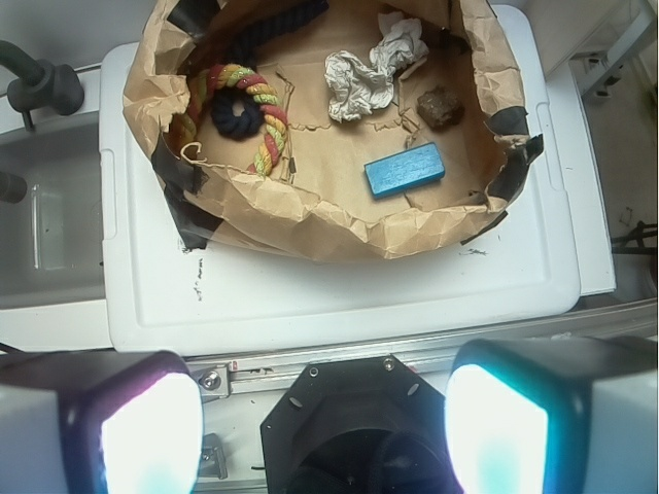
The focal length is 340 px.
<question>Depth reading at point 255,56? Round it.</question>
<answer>About 31cm.</answer>
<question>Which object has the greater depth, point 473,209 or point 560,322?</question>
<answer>Point 560,322 is the more distant one.</answer>
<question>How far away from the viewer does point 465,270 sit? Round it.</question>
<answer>Around 29cm.</answer>
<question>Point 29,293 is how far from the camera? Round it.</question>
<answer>Point 29,293 sits about 30cm away.</answer>
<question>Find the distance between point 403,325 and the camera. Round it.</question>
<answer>Maybe 29cm.</answer>
